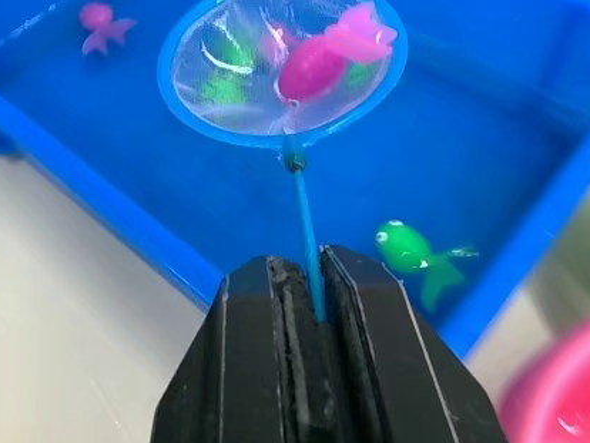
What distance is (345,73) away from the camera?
0.561 feet

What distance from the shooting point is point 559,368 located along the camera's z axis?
0.137m

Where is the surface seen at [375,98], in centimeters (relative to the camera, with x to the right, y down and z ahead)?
(2.2, -3.4, 15.6)

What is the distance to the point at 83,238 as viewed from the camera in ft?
0.882

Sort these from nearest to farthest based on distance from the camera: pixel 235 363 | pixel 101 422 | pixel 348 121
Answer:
pixel 235 363, pixel 348 121, pixel 101 422

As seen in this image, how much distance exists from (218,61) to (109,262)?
4.94 inches

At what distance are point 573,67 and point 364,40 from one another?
12.6 cm

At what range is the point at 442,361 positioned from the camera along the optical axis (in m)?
0.065

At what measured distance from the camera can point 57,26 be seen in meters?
0.308

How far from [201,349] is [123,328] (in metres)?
0.191

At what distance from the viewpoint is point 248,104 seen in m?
0.174

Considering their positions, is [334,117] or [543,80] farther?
[543,80]

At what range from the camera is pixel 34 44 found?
11.90 inches

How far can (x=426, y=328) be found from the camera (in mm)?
69

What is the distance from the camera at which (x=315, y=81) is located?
0.174 m

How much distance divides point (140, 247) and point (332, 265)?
0.378 ft

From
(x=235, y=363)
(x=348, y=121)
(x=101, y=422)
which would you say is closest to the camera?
(x=235, y=363)

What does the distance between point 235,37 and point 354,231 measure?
9.7 cm

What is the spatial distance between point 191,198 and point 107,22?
0.433ft

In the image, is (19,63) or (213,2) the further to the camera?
(19,63)

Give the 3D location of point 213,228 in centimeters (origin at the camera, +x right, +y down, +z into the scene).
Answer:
(-3.7, 0.3, 24.8)

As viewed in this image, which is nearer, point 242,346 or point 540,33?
point 242,346

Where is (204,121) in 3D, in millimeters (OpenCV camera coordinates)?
(-27, -29, 163)
